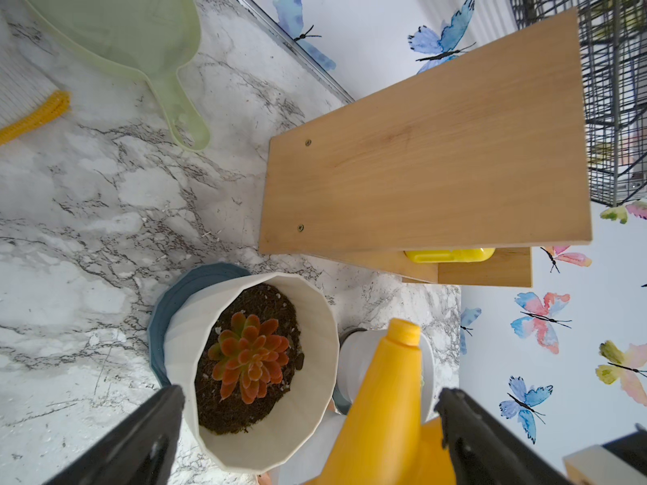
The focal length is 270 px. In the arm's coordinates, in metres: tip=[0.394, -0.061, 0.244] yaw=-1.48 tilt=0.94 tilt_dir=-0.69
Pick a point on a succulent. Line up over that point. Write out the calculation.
Succulent: at (248, 351)
Where the gripper would land: (190, 350)
Error right in the image ≈ 0.048 m
Error up in the image ≈ -0.008 m
Image right, in the arm's axes = (cos(yaw), sin(yaw)) = (cos(-1.48), sin(-1.48)) = (0.091, -0.996)
Image up, in the arm's axes = (-sin(yaw), cos(yaw)) = (0.996, 0.091)
Move = error right × image right + error up × image up = 0.048 × (0.091, -0.996) + (-0.008) × (0.996, 0.091) = (-0.004, -0.049) m
New position = tip + move = (0.394, -0.061) + (-0.004, -0.049) = (0.390, -0.110) m
Distance to move = √((-0.004)² + (-0.049)²) = 0.049 m
Lined up before moving (within 0.02 m)? 0.049 ≥ 0.02, so no
